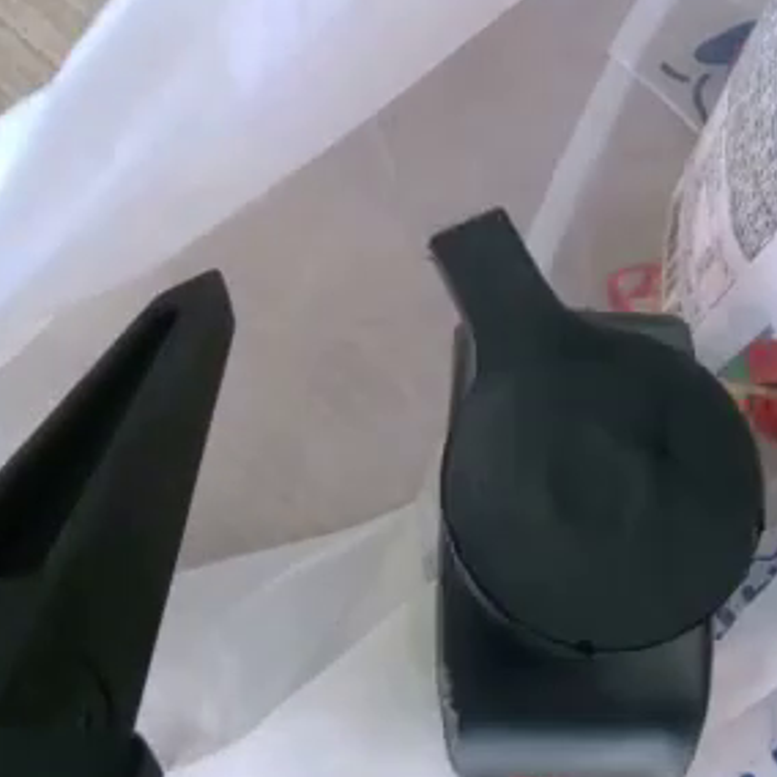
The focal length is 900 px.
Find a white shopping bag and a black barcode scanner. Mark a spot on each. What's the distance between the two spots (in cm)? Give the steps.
White shopping bag: pixel (359, 69), depth ≈ 17.4 cm
Black barcode scanner: pixel (603, 485), depth ≈ 8.2 cm
Gap across the image ≈ 7.5 cm
Depth gap = 17.4 - 8.2 = 9.2 cm
Distance = √(gap across the image² + depth gap²) = √(7.5² + 9.2²) = 11.9 cm
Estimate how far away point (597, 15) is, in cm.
24.6
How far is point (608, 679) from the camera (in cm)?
10.5
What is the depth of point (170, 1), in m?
0.134
